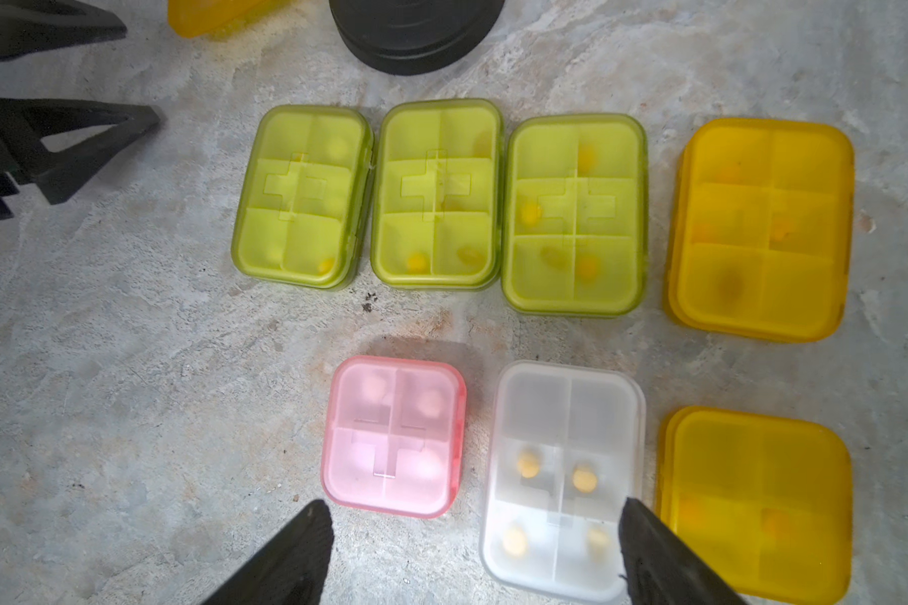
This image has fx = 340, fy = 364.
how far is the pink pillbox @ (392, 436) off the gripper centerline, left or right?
0.04 m left
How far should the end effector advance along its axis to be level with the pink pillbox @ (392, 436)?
0.06 m
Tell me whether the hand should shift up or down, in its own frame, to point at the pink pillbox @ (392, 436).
down
